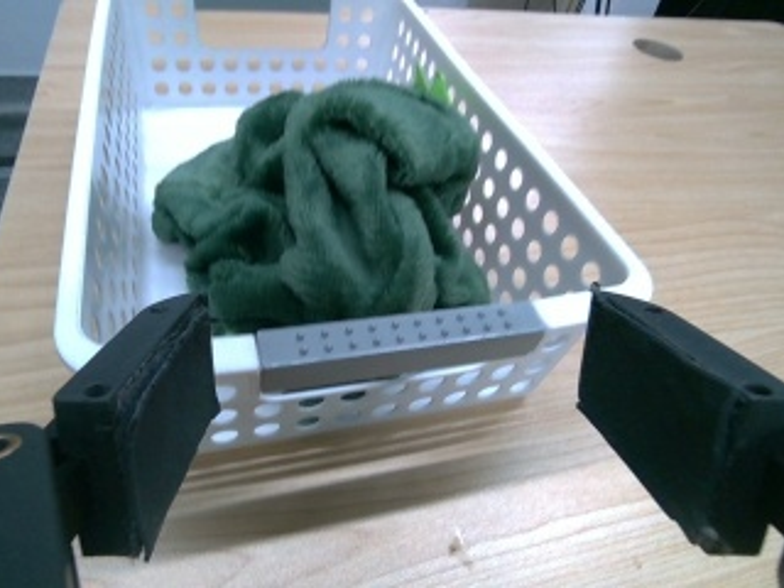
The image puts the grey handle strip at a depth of 14.0cm.
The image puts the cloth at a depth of 17.8cm.
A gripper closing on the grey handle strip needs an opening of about 1.7cm.
